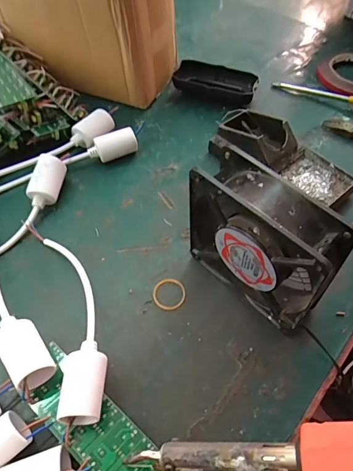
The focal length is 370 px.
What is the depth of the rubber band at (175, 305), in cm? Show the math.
Edge pixels: (152, 294), (186, 294)
True size ≈ 3.1 cm
Size in pixels = 186 − 152 = 34 px
Distance = focal length × true size / size in pixels = 370 × 3.1 / 34 = 33.7 cm
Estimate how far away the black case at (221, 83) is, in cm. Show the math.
Edge pixels: (173, 73), (254, 93)
True size ≈ 11.1 cm
Size in pixels = √((254 − 173)² + (93 − 73)²) = 83 px
Distance = focal length × true size / size in pixels = 370 × 11.1 / 83 = 49.5 cm
